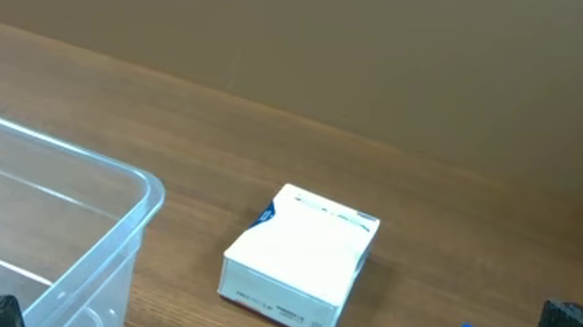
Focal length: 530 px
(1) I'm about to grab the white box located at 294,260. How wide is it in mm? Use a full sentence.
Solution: To grasp the white box located at 294,260, the gripper must open about 79 mm.
